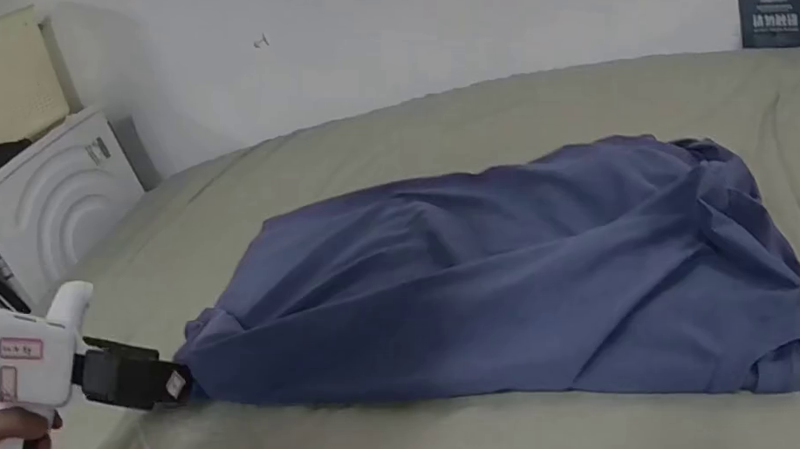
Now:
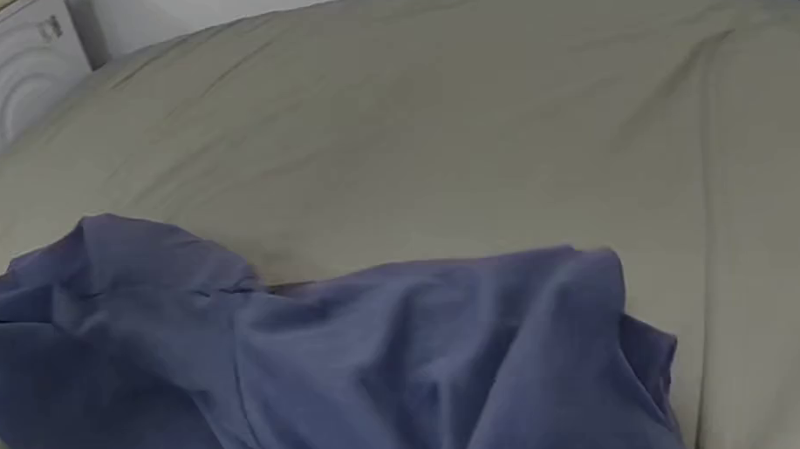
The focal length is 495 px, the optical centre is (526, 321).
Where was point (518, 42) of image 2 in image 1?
[604, 135]
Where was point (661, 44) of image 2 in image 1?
[727, 120]
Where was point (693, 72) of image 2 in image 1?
[765, 145]
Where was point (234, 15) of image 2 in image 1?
[284, 128]
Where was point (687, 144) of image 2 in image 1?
[789, 213]
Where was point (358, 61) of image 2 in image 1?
[462, 168]
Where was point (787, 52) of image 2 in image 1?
out of view
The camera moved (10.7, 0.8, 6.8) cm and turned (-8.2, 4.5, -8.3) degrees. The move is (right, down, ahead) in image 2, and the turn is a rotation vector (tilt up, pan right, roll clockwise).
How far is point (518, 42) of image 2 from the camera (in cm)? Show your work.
Match in image 1: (604, 135)
Lens distortion: too large to triangulate
Estimated depth ≈ 52.6 cm
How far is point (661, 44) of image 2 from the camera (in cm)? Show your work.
Match in image 1: (727, 120)
Lens distortion: too large to triangulate
Estimated depth ≈ 49.9 cm
